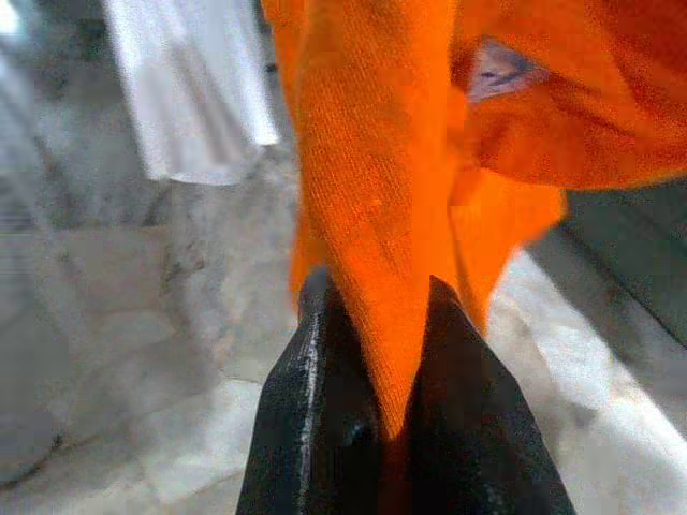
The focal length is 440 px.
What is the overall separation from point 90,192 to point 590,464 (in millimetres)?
1139

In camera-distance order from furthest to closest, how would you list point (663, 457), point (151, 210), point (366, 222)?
1. point (151, 210)
2. point (663, 457)
3. point (366, 222)

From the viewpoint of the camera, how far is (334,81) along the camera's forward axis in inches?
2.55

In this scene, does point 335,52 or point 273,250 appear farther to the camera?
point 273,250

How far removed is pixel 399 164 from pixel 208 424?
78.9 centimetres

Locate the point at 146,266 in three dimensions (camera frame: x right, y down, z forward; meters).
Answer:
(-0.408, 0.019, 0.889)

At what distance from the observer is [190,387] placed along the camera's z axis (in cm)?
78.4

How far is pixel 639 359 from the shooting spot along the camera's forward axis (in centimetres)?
84.5

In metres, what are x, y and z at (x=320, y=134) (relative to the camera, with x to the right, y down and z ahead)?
(-0.004, -0.018, 0.064)

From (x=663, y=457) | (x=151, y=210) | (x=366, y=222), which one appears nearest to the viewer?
(x=366, y=222)

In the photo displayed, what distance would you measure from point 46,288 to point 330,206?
99.8cm

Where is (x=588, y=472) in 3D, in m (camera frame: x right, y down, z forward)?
(0.414, 0.367, 0.735)

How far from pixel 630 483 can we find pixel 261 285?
744 mm

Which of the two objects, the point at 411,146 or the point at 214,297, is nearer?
the point at 411,146

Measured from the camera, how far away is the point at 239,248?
92.1 centimetres

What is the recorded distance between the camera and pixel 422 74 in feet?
0.21

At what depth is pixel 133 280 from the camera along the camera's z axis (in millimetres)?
875

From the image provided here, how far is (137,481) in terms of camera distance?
698mm

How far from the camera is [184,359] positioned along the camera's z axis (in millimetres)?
807

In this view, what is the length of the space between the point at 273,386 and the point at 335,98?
0.04m

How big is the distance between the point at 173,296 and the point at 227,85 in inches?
16.40

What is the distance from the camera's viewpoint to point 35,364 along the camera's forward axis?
2.656ft

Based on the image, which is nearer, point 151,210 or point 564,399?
point 564,399
